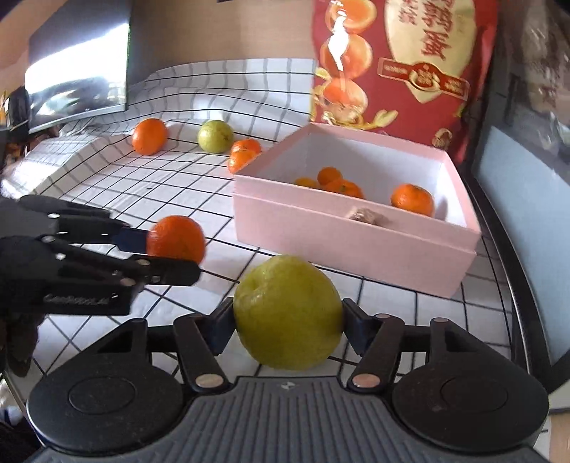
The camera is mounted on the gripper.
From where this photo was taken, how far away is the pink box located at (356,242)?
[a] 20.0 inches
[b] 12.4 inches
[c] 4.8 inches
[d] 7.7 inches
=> [d]
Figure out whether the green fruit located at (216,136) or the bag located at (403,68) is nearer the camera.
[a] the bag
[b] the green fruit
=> [a]
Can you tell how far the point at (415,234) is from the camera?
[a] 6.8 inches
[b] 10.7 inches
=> [a]
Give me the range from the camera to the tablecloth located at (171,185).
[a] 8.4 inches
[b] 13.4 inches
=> [b]
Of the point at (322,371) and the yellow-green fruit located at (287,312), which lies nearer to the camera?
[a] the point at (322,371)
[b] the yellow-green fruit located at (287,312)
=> [b]
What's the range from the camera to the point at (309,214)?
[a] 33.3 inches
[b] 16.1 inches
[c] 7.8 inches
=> [c]
